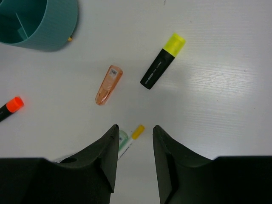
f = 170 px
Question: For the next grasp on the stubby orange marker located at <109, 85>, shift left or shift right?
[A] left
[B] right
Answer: A

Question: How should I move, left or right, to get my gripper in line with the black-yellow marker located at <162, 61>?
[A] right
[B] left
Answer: A

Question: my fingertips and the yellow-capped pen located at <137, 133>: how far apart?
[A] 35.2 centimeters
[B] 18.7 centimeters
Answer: B

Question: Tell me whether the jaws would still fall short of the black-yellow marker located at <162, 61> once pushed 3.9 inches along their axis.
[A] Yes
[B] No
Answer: A

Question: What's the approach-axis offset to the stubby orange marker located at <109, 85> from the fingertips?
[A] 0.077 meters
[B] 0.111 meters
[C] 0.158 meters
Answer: C

